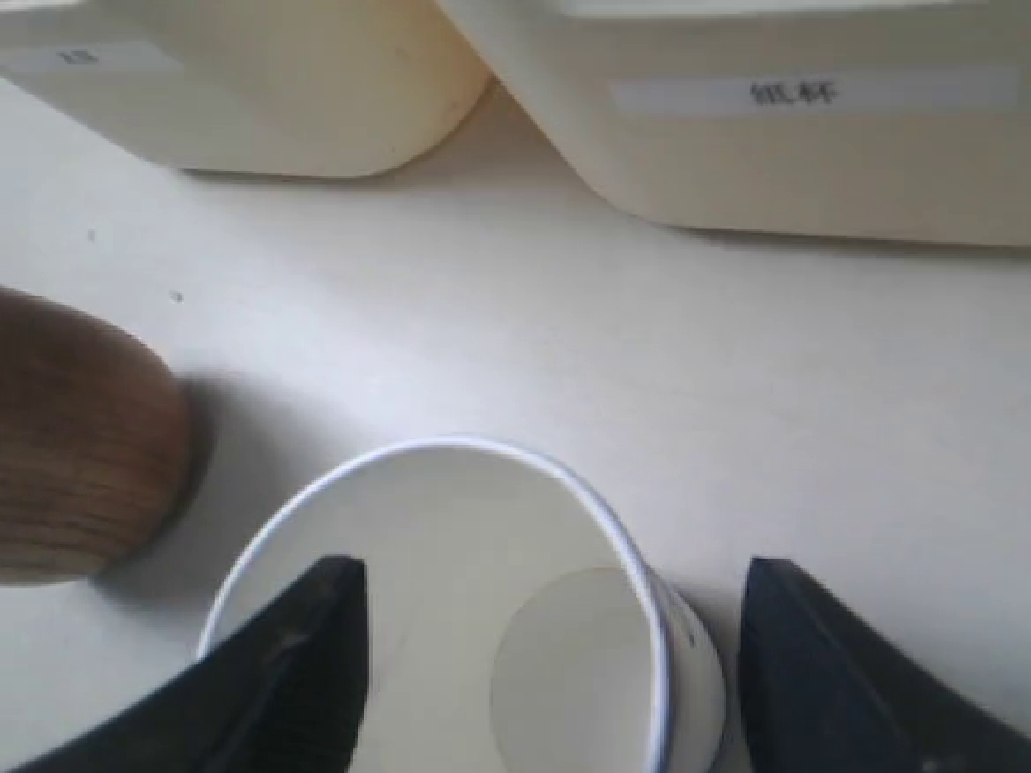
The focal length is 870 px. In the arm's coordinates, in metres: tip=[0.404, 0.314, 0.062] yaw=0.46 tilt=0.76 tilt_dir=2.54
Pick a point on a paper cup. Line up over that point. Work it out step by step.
Paper cup: pixel (548, 713)
Where the gripper would land: (692, 630)
Offset right in the image ~ -0.035 m
Offset up in the image ~ -0.018 m
Image right, in the arm's axes = (cos(yaw), sin(yaw)) = (cos(0.46), sin(0.46)) = (0.896, 0.444)
Image up, in the arm's axes = (-sin(yaw), cos(yaw)) = (-0.444, 0.896)
Move = offset right * image right + offset up * image up = -0.035 * (0.896, 0.444) + (-0.018) * (-0.444, 0.896) = (-0.023, -0.032) m
Target = tip + move = (0.404, 0.314) + (-0.023, -0.032) = (0.381, 0.282) m
Length of the move = sqrt((-0.023)**2 + (-0.032)**2) = 0.039 m
Already lined up (within 0.02 m)? 0.039 >= 0.02, so no
